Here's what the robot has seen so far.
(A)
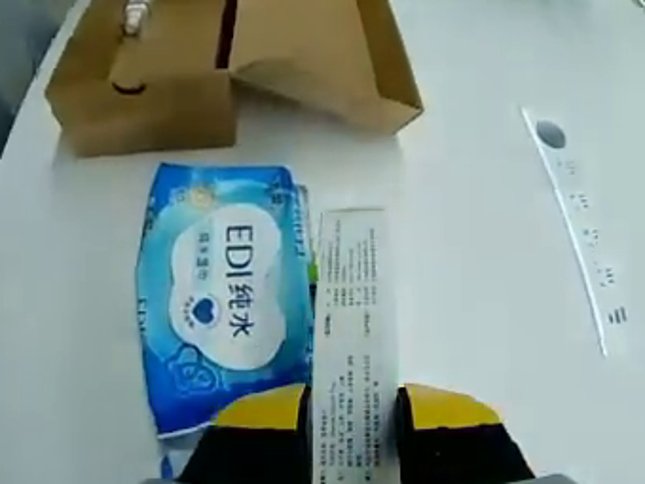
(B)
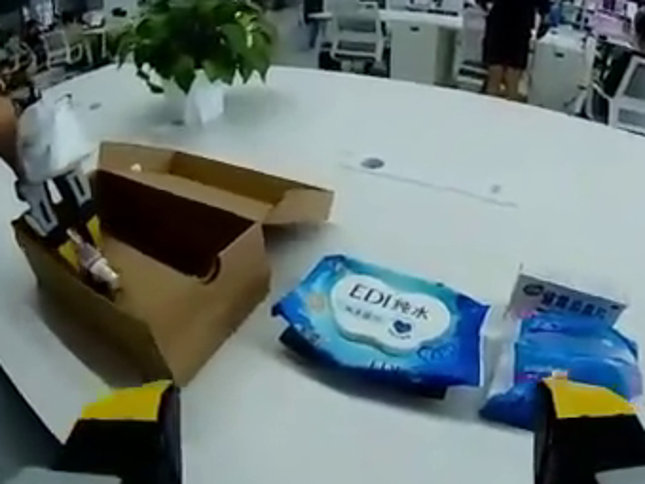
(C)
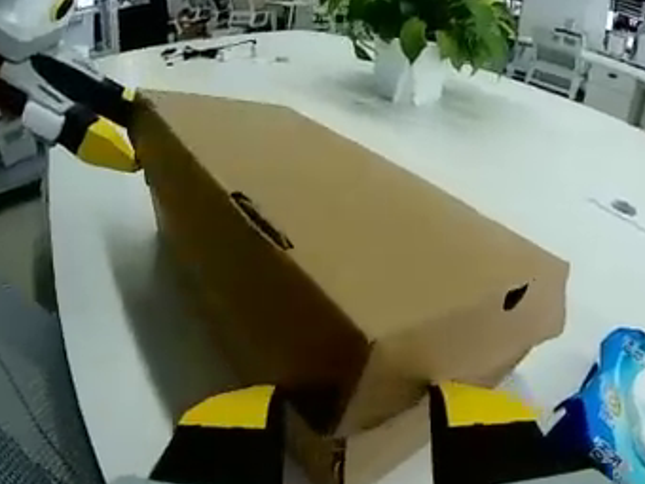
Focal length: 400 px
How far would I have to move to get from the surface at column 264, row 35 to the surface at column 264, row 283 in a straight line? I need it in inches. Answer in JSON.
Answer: {"result_in": 67.4}
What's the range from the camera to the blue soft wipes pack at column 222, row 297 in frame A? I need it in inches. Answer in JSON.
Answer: {"result_in": 9.6}
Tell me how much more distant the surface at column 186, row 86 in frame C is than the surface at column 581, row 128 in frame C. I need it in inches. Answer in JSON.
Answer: {"result_in": 4.3}
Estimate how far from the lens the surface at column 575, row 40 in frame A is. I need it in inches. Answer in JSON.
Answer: {"result_in": 19.0}
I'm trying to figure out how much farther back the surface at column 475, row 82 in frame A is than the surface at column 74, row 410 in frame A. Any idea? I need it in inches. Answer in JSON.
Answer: {"result_in": 6.6}
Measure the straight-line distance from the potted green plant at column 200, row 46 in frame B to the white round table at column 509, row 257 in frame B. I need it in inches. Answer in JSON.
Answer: {"result_in": 27.4}
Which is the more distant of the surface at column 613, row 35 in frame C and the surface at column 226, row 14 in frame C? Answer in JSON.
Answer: {"result": "surface at column 226, row 14 in frame C"}
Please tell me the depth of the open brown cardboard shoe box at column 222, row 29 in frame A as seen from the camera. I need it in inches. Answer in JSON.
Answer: {"result_in": 15.6}
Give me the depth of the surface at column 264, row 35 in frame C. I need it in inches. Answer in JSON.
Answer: {"result_in": 61.2}
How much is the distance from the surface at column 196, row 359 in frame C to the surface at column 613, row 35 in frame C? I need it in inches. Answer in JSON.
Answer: {"result_in": 235.9}
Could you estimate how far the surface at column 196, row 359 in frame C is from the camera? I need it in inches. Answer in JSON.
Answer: {"result_in": 9.6}
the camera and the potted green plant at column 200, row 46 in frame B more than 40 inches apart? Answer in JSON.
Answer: {"result": false}
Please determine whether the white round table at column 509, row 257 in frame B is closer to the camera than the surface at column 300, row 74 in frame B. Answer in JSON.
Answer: {"result": true}
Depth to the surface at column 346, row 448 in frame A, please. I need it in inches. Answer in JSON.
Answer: {"result_in": 4.0}
